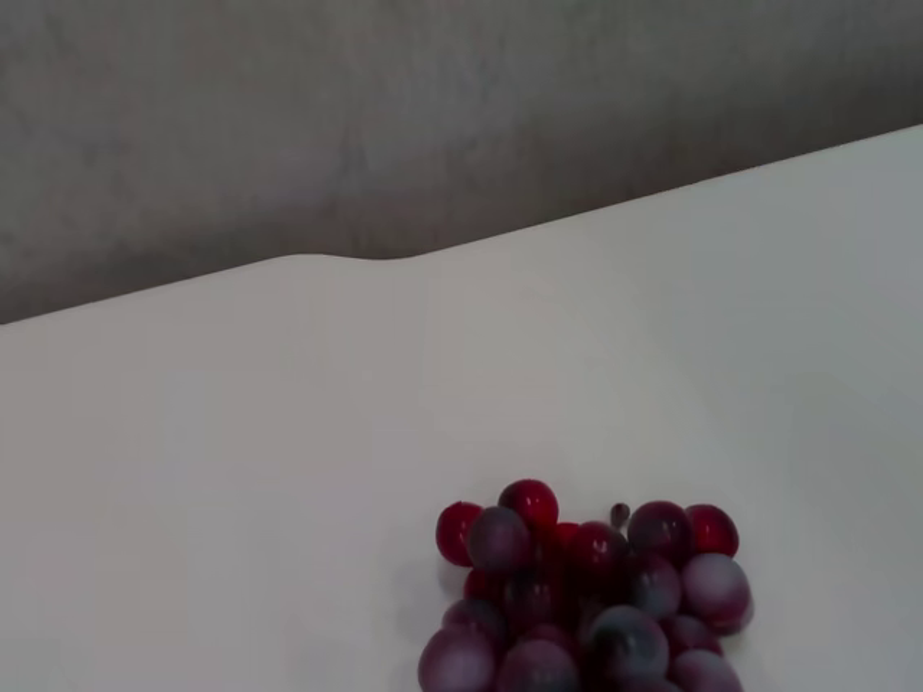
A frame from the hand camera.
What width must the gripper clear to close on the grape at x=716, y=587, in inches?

0.7 inches

